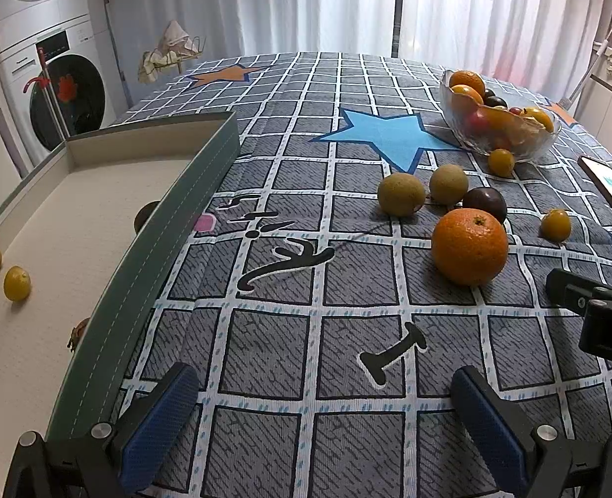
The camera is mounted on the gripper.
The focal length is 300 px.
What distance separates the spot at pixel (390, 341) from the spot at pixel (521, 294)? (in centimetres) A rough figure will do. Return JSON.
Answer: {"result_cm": 8}
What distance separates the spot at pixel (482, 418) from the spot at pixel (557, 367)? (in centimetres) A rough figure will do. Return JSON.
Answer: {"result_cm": 7}
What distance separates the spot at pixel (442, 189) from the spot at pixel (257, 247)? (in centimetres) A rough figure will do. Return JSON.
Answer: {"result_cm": 11}
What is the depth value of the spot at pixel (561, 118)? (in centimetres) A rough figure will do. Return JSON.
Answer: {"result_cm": 36}
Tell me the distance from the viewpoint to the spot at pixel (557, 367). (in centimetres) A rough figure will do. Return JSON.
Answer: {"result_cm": 10}
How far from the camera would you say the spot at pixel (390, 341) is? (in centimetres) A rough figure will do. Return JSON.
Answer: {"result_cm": 12}
